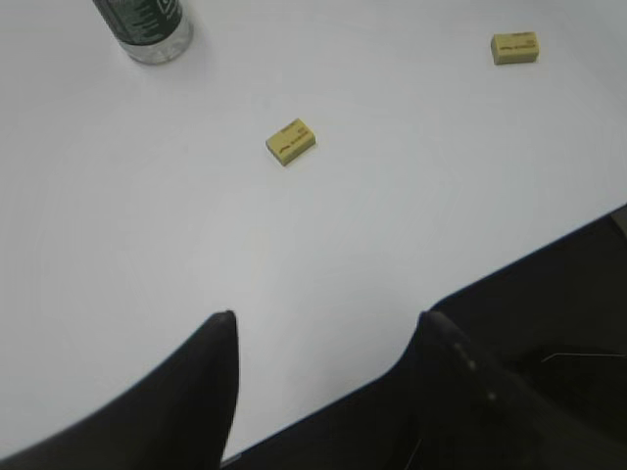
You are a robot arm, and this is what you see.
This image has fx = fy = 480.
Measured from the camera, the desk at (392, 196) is 346mm away.
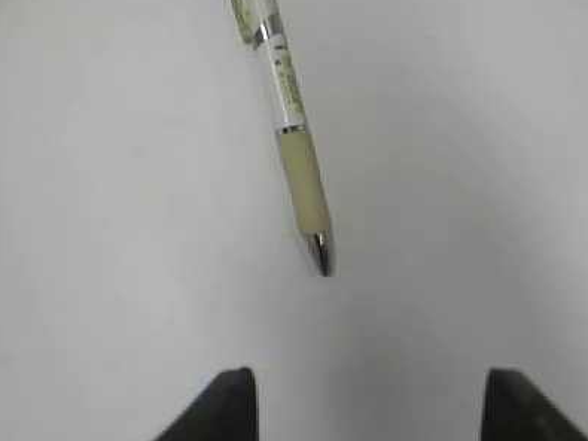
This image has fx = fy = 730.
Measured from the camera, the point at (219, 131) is 270mm away.
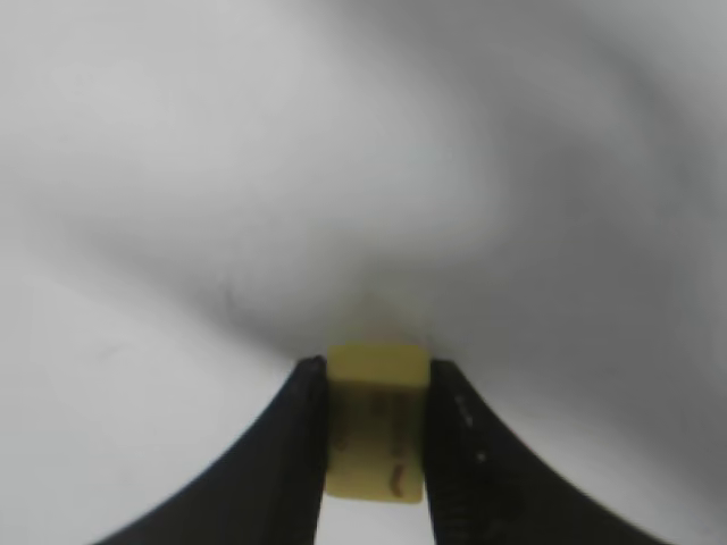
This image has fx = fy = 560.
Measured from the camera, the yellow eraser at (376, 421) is 113mm away.
